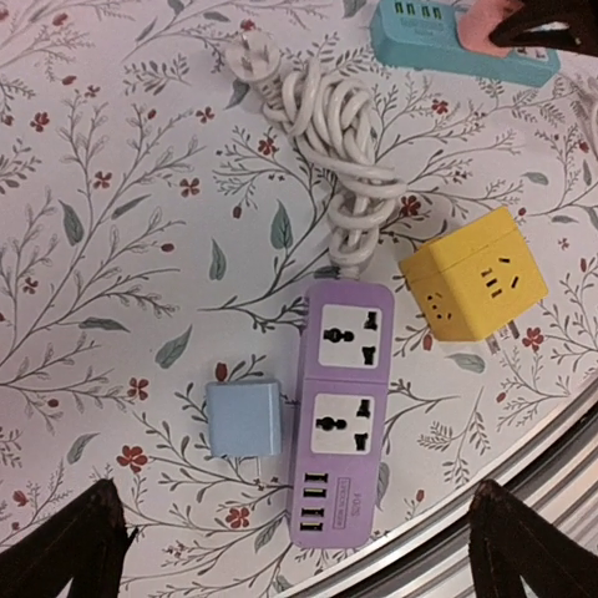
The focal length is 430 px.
Suppose the image is mirrored across its horizontal midline. Is the yellow cube socket then left or right of centre?
Answer:
right
Which one, the purple power strip or the light blue plug, is not the rightmost of the two?
Answer:
the light blue plug
In the camera image, which way does the gripper travel when it goes straight from the light blue plug over to the yellow cube socket: left or right?
Answer:
right
In a top-to-bottom list of what's in the photo, would the purple power strip be placed ahead of the yellow cube socket?
Answer:
no
